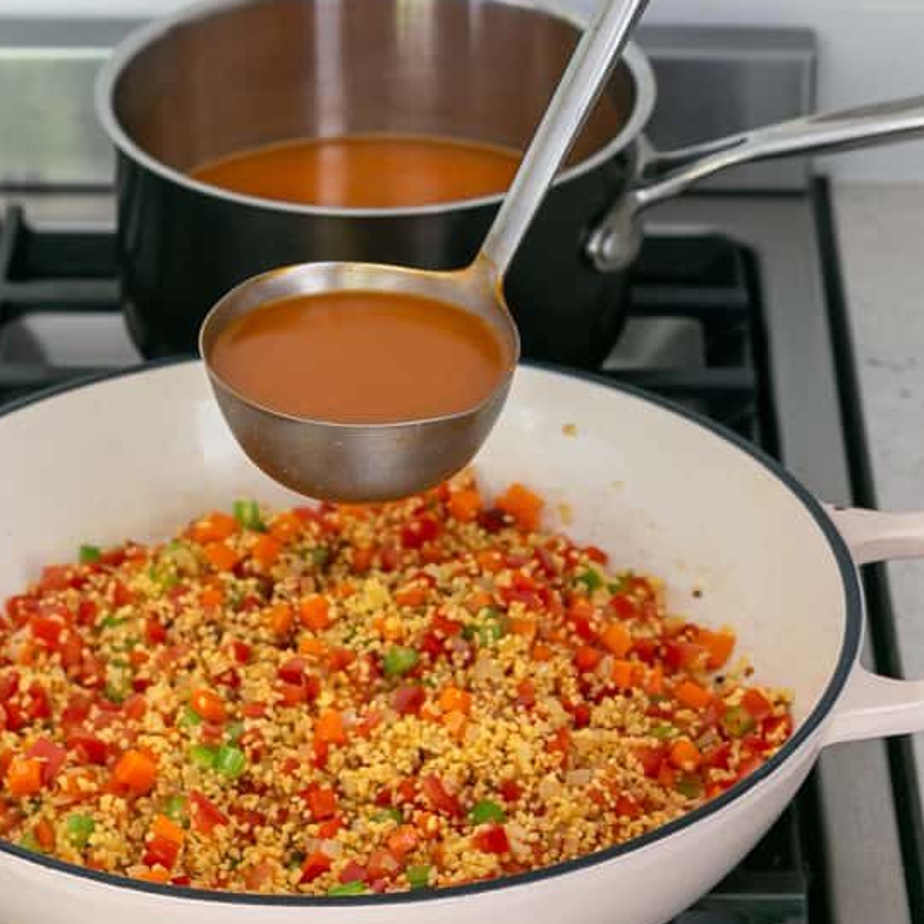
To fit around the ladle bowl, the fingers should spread 9.0 centimetres.
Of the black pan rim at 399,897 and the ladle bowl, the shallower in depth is the black pan rim.
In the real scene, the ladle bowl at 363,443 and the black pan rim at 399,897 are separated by 18.8 centimetres, point to point.
